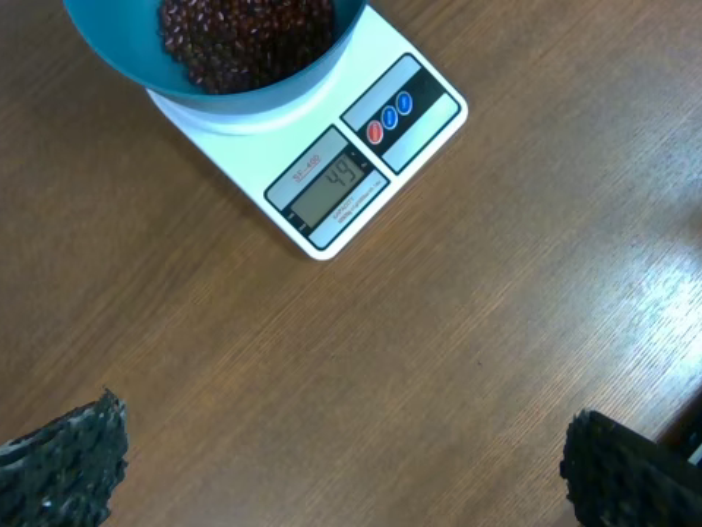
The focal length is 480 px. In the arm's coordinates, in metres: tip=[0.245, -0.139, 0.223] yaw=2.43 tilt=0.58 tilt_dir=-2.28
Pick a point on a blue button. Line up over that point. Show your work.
Blue button: at (402, 101)
Spot straight below the gripper: (352, 355)
Gap right in the image ≈ 0.032 m
Gap up in the image ≈ 0.173 m
Image right, in the arm's axes = (cos(yaw), sin(yaw)) = (cos(2.43), sin(2.43)) = (-0.757, 0.653)
Image up, in the arm's axes = (-sin(yaw), cos(yaw)) = (-0.653, -0.757)
Move = gap right · image right + gap up · image up = 0.032 · (-0.757, 0.653) + 0.173 · (-0.653, -0.757) = (-0.137, -0.110) m
Target = tip + move = (0.245, -0.139) + (-0.137, -0.110) = (0.108, -0.249) m
Distance to move = √((-0.137)² + (-0.110)²) = 0.176 m
Lined up before the move (within 0.02 m)? 0.176 ≥ 0.02, so no
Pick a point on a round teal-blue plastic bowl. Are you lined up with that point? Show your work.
Round teal-blue plastic bowl: at (116, 22)
Spot straight below the gripper: (352, 355)
Gap right in the image ≈ -0.138 m
Gap up in the image ≈ 0.192 m
Image right, in the arm's axes = (cos(yaw), sin(yaw)) = (cos(2.43), sin(2.43)) = (-0.757, 0.653)
Image up, in the arm's axes = (-sin(yaw), cos(yaw)) = (-0.653, -0.757)
Move = gap right · image right + gap up · image up = -0.138 · (-0.757, 0.653) + 0.192 · (-0.653, -0.757) = (-0.021, -0.235) m
Target = tip + move = (0.245, -0.139) + (-0.021, -0.235) = (0.224, -0.374) m
Distance to move = √((-0.021)² + (-0.235)²) = 0.236 m
Lined up (within 0.02 m)? 0.236 ≥ 0.02, so no
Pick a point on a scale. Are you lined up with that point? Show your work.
Scale: at (325, 154)
Spot straight below the gripper: (352, 355)
Gap right in the image ≈ -0.020 m
Gap up in the image ≈ 0.133 m
Image right, in the arm's axes = (cos(yaw), sin(yaw)) = (cos(2.43), sin(2.43)) = (-0.757, 0.653)
Image up, in the arm's axes = (-sin(yaw), cos(yaw)) = (-0.653, -0.757)
Move = gap right · image right + gap up · image up = -0.020 · (-0.757, 0.653) + 0.133 · (-0.653, -0.757) = (-0.072, -0.114) m
Target = tip + move = (0.245, -0.139) + (-0.072, -0.114) = (0.173, -0.253) m
Distance to move = √((-0.072)² + (-0.114)²) = 0.135 m
Lined up (within 0.02 m)? 0.135 ≥ 0.02, so no
